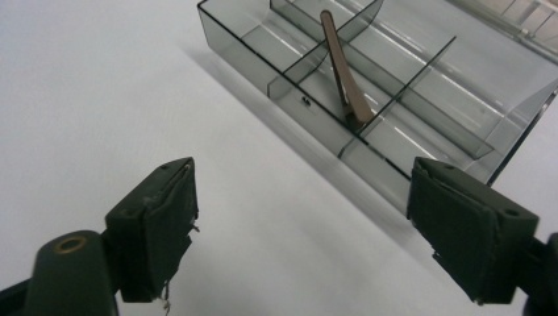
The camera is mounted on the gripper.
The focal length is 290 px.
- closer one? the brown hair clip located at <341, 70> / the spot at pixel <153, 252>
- the spot at pixel <153, 252>
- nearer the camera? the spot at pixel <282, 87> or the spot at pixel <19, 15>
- the spot at pixel <282, 87>
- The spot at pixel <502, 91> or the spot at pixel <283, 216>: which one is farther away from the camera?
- the spot at pixel <502, 91>
